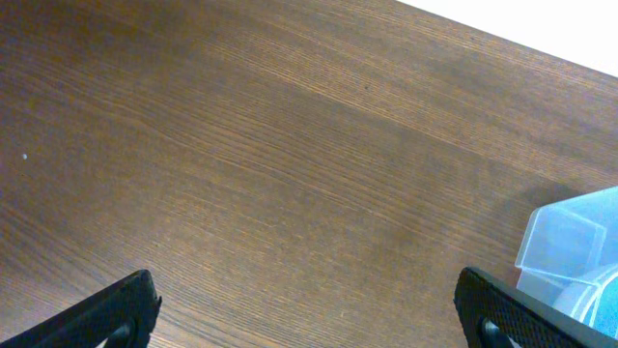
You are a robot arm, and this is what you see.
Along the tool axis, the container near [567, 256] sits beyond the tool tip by 16.9 cm.
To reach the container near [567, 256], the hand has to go right.
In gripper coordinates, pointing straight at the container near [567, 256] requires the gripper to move down.
